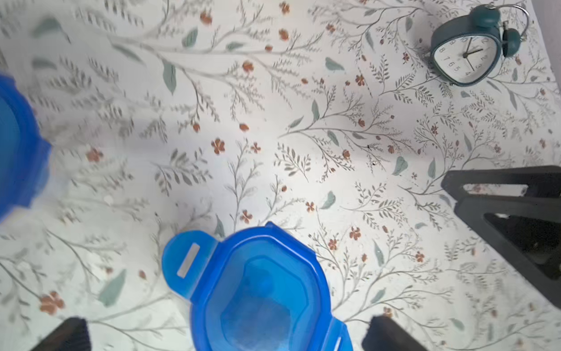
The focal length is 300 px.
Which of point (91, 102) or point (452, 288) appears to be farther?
point (452, 288)

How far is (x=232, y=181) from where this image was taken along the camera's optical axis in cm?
32.0

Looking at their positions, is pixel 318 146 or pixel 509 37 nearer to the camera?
pixel 318 146

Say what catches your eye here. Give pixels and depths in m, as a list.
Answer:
- blue lid (261,314): 0.179 m

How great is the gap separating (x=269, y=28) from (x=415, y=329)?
386mm

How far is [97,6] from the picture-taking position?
0.922 feet

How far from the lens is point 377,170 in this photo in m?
0.411

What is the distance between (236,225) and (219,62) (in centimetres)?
17.4

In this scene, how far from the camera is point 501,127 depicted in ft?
1.773

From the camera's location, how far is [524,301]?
49.0 centimetres

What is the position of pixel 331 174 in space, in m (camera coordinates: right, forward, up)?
(0.058, 0.378, 0.001)

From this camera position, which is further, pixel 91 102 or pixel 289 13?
pixel 289 13

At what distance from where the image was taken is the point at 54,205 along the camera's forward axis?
0.791ft

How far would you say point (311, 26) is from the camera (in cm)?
40.1

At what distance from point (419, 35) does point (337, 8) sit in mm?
147

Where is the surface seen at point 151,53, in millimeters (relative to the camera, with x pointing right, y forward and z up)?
(-138, 300, 122)

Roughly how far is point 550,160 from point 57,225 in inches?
28.72

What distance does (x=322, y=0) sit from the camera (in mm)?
417
